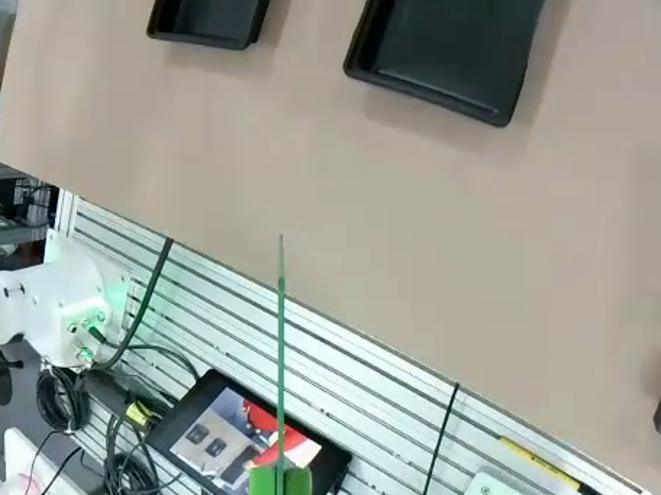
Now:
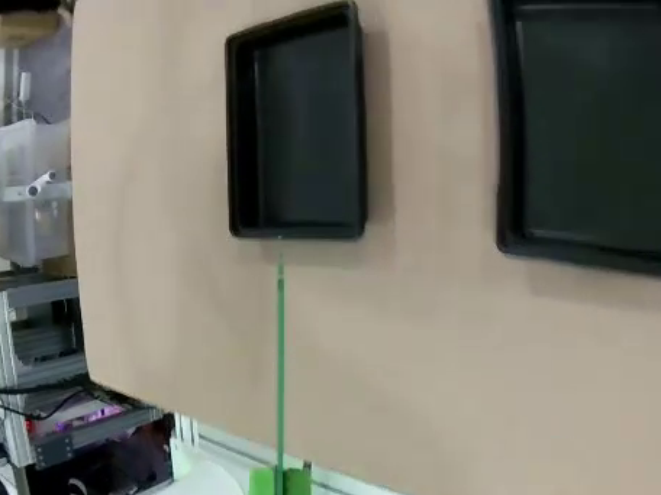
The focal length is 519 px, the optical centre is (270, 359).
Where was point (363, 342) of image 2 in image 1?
[229, 132]
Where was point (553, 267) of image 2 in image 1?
[389, 97]
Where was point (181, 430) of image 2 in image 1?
[60, 222]
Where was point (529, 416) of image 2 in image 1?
[346, 209]
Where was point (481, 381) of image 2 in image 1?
[314, 175]
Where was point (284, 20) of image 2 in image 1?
out of view
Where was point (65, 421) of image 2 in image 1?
out of view
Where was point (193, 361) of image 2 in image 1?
[88, 140]
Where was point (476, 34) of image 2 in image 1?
out of view
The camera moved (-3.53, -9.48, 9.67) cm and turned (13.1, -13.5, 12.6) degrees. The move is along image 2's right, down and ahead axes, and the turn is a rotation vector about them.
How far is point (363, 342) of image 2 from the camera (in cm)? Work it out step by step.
In image 1: (229, 132)
Lens distortion: too large to triangulate
Depth by eye ≈ 42.2 cm
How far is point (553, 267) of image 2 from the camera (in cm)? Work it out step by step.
In image 1: (389, 97)
Lens distortion: too large to triangulate
Depth by eye ≈ 30.5 cm
